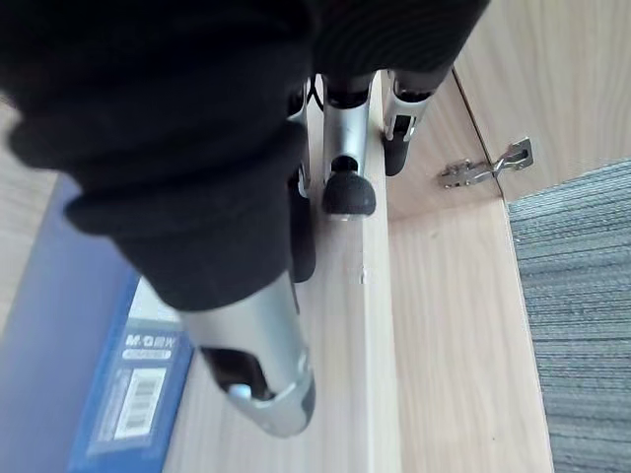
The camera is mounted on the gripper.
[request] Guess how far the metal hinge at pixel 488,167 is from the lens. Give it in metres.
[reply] It's about 0.366 m away.
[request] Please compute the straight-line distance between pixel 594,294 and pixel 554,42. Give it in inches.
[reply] It comes to 12.6 in.
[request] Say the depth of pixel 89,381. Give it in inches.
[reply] Roughly 5.1 in.
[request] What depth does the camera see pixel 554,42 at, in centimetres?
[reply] 23.4 cm.
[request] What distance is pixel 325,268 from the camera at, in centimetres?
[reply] Around 10.7 cm.
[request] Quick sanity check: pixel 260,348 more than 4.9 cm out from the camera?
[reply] yes
